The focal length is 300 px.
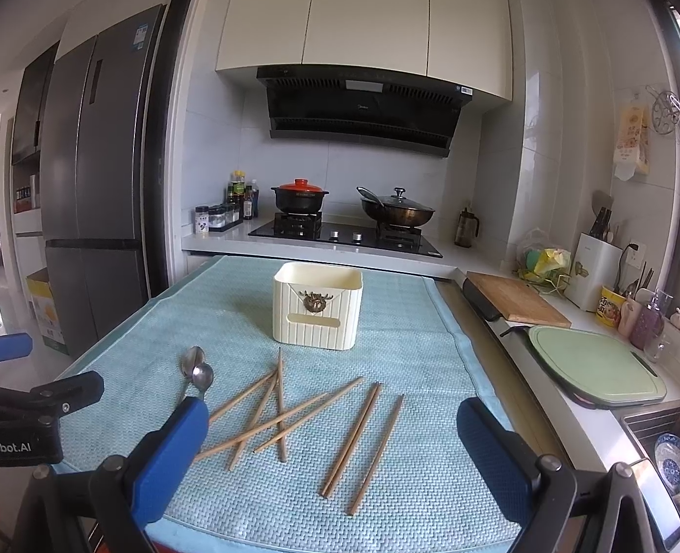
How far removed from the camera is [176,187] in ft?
3.170

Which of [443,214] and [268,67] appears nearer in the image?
[268,67]

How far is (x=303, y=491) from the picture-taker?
0.274 m

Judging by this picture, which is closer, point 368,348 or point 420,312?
point 368,348

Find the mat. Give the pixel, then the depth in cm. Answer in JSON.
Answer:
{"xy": [415, 519], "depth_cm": 24.2}

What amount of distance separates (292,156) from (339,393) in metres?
1.368

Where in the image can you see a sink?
(675, 445)

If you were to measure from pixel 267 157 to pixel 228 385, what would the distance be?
1.368 metres

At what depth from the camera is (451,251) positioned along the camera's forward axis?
1265mm

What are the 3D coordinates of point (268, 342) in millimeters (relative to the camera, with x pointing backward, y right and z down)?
(-569, -140, 128)

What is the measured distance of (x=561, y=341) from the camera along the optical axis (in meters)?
0.521

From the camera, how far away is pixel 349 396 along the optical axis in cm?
44.8

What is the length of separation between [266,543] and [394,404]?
288mm

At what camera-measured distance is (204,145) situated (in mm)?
1123

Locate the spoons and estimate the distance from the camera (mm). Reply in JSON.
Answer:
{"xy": [197, 373], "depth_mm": 421}

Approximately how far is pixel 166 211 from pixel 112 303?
1.882 feet

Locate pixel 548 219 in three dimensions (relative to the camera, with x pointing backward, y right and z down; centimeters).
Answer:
(-101.4, 85.6, -26.0)

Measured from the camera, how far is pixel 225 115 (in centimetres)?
124.2

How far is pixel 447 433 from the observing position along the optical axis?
378 millimetres

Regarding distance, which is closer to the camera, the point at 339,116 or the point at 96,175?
the point at 96,175
